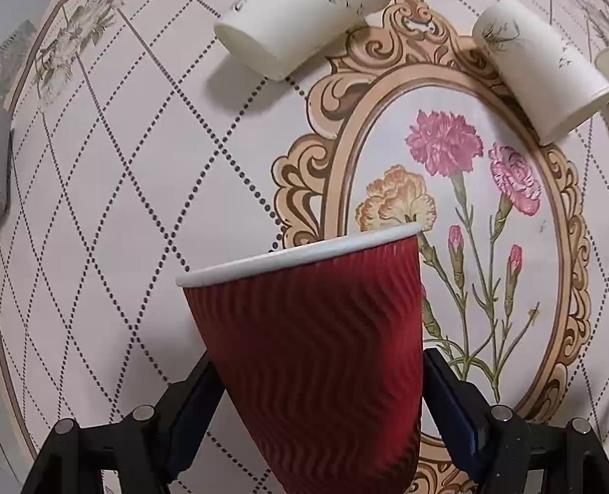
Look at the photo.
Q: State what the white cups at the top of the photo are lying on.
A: The white cups are lying on a light surface printed with dotted lines and a floral oval design.
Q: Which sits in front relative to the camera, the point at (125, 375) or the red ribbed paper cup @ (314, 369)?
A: red ribbed paper cup @ (314, 369)
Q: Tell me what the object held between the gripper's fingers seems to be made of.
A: It seems to be made of paper or cardboard, with a corrugated outer layer.
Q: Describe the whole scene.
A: A black gripper holds a red cup with a wavy ribbed surface and a white rim above a light surface patterned with dotted diamond lines. The surface also has a printed ornate oval frame with pink and yellowish-orange flowers inside it. Two white cups with faint printed designs lie on their sides near the top.
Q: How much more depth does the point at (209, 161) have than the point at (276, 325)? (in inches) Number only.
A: 3.9
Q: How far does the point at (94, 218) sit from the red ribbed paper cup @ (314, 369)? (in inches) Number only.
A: 7.4
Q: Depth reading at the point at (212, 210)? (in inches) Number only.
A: 6.6
